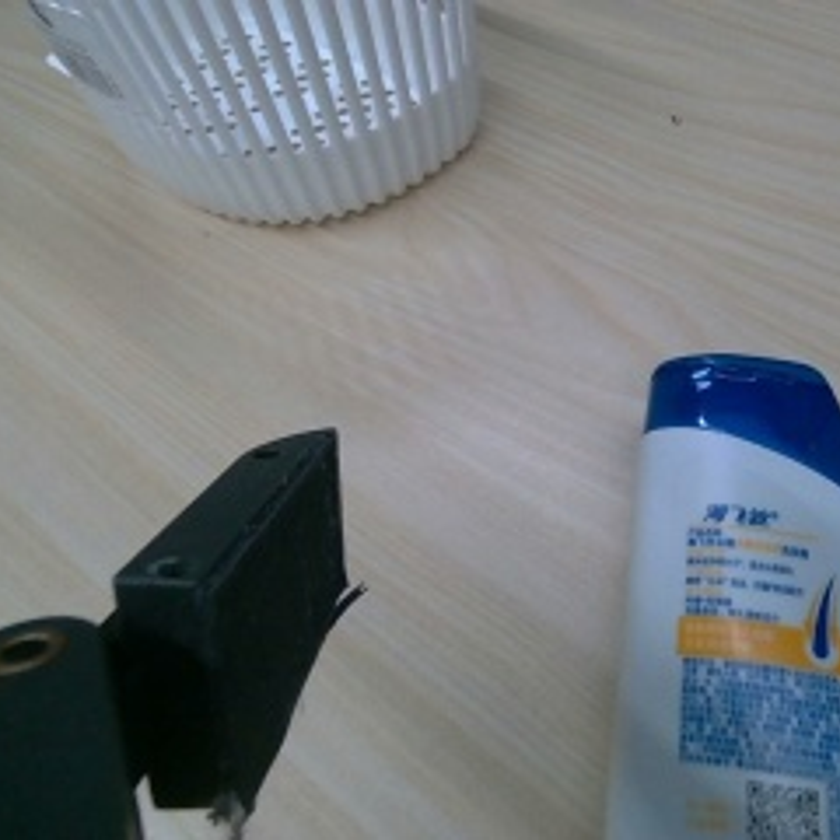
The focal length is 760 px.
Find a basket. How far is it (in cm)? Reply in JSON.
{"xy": [288, 106], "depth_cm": 21.5}
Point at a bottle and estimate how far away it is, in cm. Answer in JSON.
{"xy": [775, 729], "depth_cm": 13.1}
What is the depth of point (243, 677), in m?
0.068
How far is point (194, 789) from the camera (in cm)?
6.6
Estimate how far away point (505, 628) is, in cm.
18.0
